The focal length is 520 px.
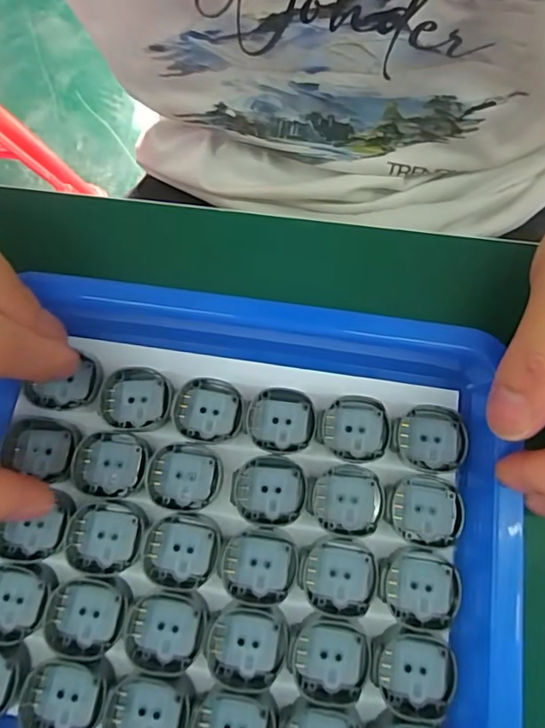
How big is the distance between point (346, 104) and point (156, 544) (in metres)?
0.243

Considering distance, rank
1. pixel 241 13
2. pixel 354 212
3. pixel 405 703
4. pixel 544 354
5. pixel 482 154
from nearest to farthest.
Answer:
pixel 544 354
pixel 405 703
pixel 241 13
pixel 482 154
pixel 354 212

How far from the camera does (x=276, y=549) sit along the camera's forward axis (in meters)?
0.205

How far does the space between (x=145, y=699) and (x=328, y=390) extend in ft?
0.407

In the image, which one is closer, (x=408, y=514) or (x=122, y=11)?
(x=408, y=514)

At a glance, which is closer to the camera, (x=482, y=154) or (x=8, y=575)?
(x=8, y=575)

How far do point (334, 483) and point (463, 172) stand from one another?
21.7 cm

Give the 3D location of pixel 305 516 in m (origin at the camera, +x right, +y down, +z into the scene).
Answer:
(0.014, 0.055, 0.206)

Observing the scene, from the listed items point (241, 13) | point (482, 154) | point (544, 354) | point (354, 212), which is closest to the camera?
point (544, 354)

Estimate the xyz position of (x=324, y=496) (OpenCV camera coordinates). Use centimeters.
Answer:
(2.1, 4.8, 20.7)

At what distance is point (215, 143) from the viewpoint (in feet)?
1.152

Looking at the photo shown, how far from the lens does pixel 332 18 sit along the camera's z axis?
0.227 metres

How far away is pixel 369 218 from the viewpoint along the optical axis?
0.340m

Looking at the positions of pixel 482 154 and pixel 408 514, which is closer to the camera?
pixel 408 514

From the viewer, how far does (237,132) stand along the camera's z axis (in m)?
0.312

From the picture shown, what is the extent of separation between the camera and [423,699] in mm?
191

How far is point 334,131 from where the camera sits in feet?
0.983

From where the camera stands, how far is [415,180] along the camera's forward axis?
316 millimetres

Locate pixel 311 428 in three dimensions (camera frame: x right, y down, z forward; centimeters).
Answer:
(1.6, 2.3, 21.2)

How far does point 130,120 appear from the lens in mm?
1086

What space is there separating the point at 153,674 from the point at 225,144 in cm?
30.1

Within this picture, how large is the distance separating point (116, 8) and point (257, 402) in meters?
0.208

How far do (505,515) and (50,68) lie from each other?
1314 millimetres
